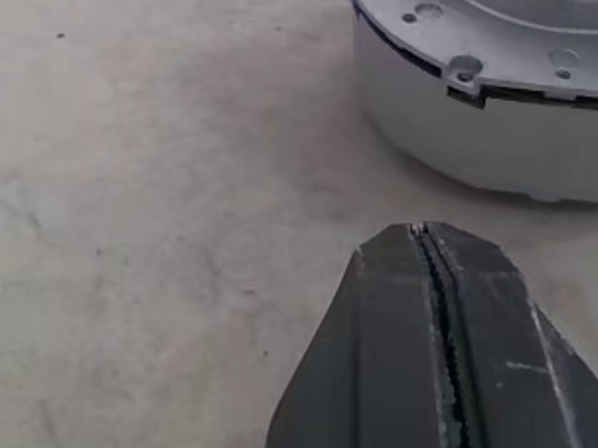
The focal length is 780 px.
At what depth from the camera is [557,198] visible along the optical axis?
134 mm

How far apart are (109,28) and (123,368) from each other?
0.097 metres

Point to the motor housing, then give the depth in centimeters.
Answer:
[549,109], 12.3 centimeters

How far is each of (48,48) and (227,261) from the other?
82 mm

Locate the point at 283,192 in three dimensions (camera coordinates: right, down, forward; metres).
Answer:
(-0.003, -0.006, 0.145)

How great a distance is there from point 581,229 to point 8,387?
96mm

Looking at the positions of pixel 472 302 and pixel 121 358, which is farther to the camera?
pixel 121 358

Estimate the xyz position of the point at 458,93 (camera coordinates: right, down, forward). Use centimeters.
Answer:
(2.7, -2.2, 12.9)

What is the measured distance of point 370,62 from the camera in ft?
0.478

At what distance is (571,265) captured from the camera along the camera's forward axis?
5.01 inches

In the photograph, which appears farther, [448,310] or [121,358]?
[121,358]

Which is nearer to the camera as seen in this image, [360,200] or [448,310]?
[448,310]

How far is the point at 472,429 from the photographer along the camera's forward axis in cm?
6.1

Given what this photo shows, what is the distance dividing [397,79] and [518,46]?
0.072ft

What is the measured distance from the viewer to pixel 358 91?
162 mm

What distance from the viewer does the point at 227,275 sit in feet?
0.435

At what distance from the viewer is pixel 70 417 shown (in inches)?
4.60

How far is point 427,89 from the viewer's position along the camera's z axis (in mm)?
133
